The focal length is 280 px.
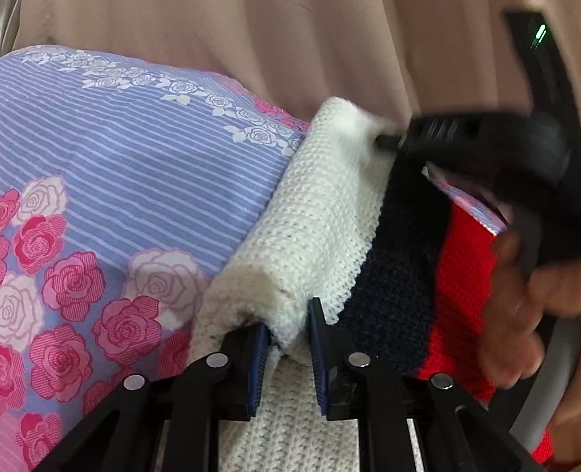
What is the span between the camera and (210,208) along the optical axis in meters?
0.290

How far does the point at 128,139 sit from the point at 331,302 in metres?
0.306

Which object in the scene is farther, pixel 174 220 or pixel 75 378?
pixel 174 220

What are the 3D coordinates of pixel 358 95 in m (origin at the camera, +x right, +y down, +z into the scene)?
(0.143, -0.296, 0.511)

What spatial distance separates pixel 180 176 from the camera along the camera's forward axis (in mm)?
293

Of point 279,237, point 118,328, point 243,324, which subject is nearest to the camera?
point 243,324

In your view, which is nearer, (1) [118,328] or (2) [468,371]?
(2) [468,371]

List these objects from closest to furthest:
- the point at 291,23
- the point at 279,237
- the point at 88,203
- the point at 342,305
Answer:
1. the point at 279,237
2. the point at 342,305
3. the point at 88,203
4. the point at 291,23

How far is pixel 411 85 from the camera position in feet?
1.566

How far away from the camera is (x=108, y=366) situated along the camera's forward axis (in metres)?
0.168

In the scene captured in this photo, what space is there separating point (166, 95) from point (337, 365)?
42.9cm

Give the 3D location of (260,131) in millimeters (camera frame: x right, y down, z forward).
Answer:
(-45, -158, 392)

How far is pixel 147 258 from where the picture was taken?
0.233 metres

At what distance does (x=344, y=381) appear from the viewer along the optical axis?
73 mm

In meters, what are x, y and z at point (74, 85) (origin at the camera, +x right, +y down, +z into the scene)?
(-0.357, -0.252, 0.297)

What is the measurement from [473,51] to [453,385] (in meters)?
0.580

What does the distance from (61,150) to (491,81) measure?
716 mm

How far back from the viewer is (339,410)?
0.214 feet

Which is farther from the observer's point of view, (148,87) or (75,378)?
(148,87)

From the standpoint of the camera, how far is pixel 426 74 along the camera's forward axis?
44.1 cm

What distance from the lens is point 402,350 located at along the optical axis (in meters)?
0.166

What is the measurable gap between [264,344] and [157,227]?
0.204 m

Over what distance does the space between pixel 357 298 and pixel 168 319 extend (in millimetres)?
158
